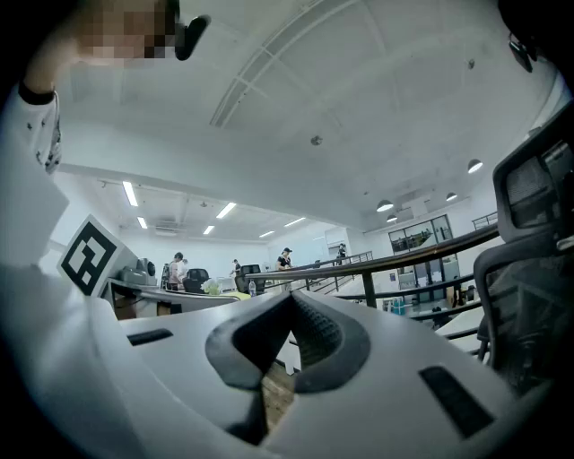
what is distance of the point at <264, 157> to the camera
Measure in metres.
About 2.601 m.
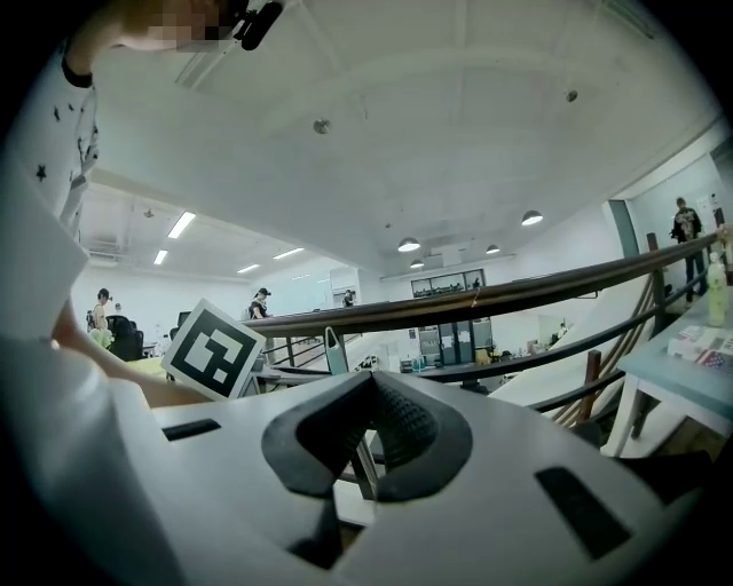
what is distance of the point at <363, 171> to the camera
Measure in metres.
About 2.911 m.
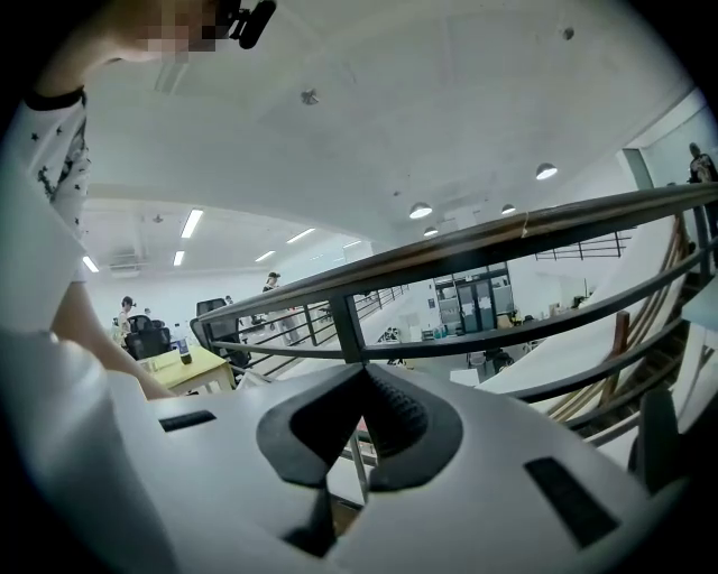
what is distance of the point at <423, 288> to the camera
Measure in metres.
About 6.961 m.
